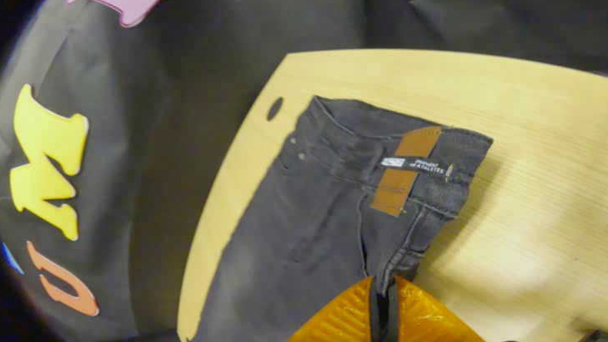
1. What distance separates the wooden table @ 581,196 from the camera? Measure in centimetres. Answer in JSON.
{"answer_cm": 9.7}
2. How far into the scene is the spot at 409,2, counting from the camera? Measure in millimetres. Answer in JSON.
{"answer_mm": 635}
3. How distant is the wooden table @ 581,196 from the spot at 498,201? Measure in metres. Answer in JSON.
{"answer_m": 0.061}
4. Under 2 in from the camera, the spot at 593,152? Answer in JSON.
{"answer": false}
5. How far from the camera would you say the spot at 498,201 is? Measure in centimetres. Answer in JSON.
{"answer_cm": 14.5}
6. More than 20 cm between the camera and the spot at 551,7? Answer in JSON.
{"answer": true}
